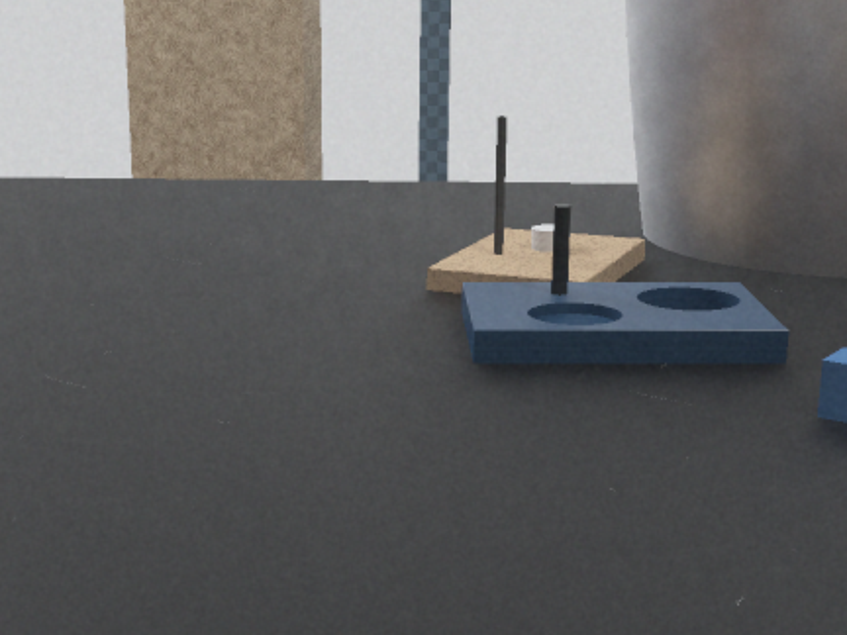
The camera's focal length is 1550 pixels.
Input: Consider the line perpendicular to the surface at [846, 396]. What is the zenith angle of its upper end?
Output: Approx. 90 degrees
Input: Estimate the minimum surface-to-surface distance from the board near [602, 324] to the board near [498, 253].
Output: Approx. 12 millimeters
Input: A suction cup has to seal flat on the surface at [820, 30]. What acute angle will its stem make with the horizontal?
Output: Approx. 5 degrees
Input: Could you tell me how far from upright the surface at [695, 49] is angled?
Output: Approx. 6 degrees
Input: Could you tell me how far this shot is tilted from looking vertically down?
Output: Approx. 76 degrees
